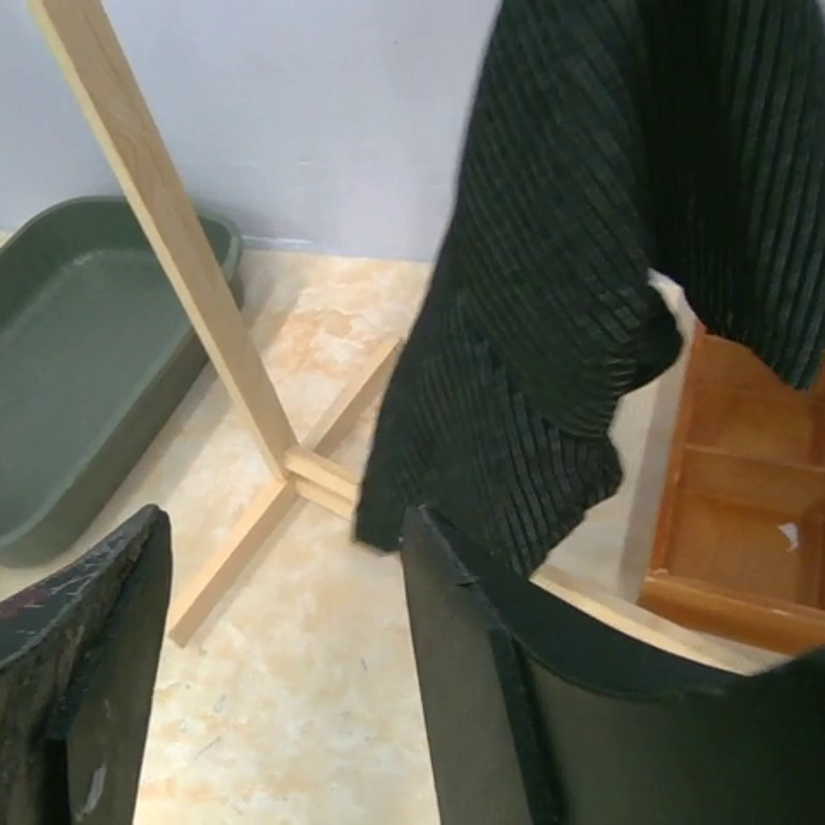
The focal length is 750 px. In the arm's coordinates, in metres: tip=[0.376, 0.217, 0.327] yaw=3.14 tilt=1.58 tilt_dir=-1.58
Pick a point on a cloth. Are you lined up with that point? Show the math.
Cloth: at (657, 155)
Spot straight below the gripper: below the picture
Offset right in the picture ≈ 0.101 m
Offset up in the picture ≈ 0.104 m
Picture right, in the arm's axes = (cos(yaw), sin(yaw)) = (cos(3.14), sin(3.14)) = (-1.000, 0.002)
Picture up, in the arm's axes = (-sin(yaw), cos(yaw)) = (-0.002, -1.000)
Move = offset right × picture right + offset up × picture up = 0.101 × (-1.000, 0.002) + 0.104 × (-0.002, -1.000) = (-0.101, -0.104) m
New position = tip + move = (0.376, 0.217) + (-0.101, -0.104) = (0.275, 0.113) m
Distance to move = √((-0.101)² + (-0.104)²) = 0.145 m
Lined up (within 0.02 m)? 0.145 ≥ 0.02, so no
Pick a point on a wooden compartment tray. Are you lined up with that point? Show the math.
Wooden compartment tray: at (813, 554)
Spot straight below the gripper: below the picture
Offset right in the picture ≈ 0.221 m
Offset up in the picture ≈ 0.128 m
Picture right, in the arm's axes = (cos(yaw), sin(yaw)) = (cos(3.14), sin(3.14)) = (-1.000, 0.002)
Picture up, in the arm's axes = (-sin(yaw), cos(yaw)) = (-0.002, -1.000)
Move = offset right × picture right + offset up × picture up = 0.221 × (-1.000, 0.002) + 0.128 × (-0.002, -1.000) = (-0.221, -0.128) m
New position = tip + move = (0.376, 0.217) + (-0.221, -0.128) = (0.155, 0.089) m
Distance to move = √((-0.221)² + (-0.128)²) = 0.255 m
Lined up (within 0.02 m)? 0.255 ≥ 0.02, so no
